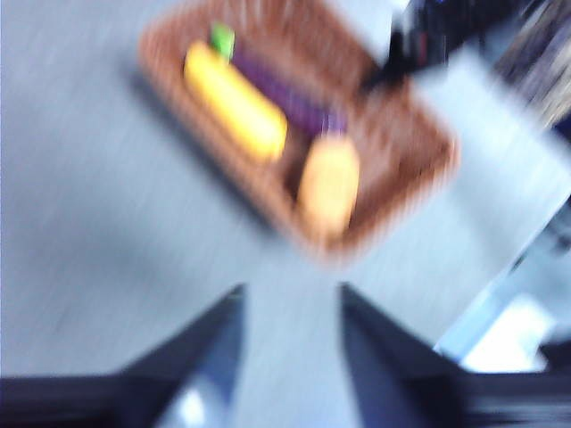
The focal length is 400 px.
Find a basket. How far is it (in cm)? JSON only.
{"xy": [393, 135], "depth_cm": 55.4}
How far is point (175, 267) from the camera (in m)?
0.413
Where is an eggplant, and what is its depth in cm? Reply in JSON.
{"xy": [286, 98], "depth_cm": 51.6}
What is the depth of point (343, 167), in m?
0.481
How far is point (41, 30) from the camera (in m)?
0.498
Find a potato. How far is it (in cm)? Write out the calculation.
Location: (328, 182)
Edges: (300, 180), (356, 191)
Apparent size = sqrt((356 - 300)**2 + (191 - 180)**2) = 57 px
Physical size ~ 6.9 cm
Distance = focal length * physical size / apparent size = 400 * 6.9 / 57 = 48.4 cm
